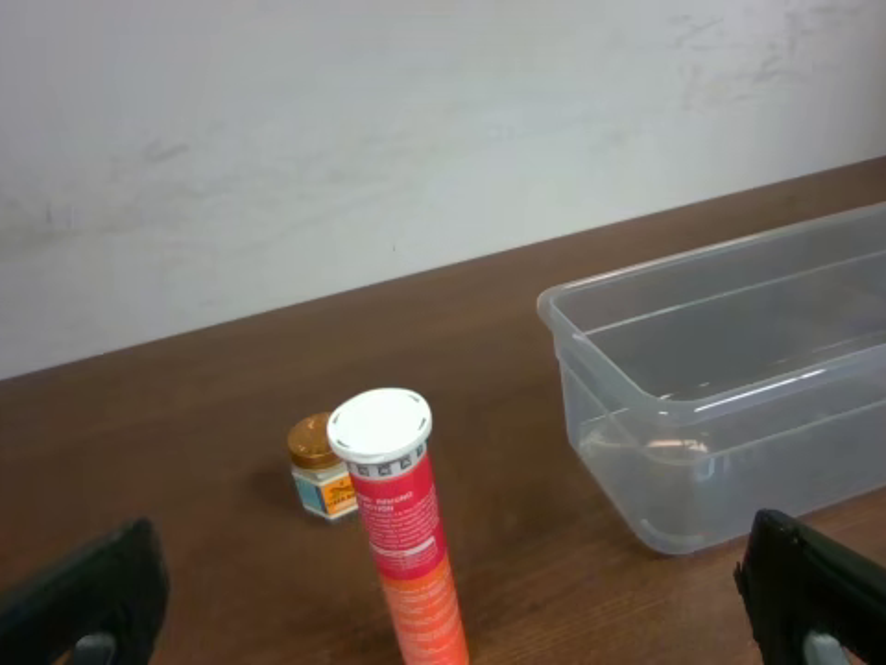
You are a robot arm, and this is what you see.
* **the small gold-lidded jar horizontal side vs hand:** left
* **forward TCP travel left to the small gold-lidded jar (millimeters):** 194
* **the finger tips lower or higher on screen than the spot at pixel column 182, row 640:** higher
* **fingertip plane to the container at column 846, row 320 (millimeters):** 299
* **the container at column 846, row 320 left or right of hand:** right
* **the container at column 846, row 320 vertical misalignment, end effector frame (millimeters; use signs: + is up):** -98
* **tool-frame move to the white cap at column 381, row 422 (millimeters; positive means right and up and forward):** (-23, -33, 83)
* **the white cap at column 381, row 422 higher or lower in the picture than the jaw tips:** higher
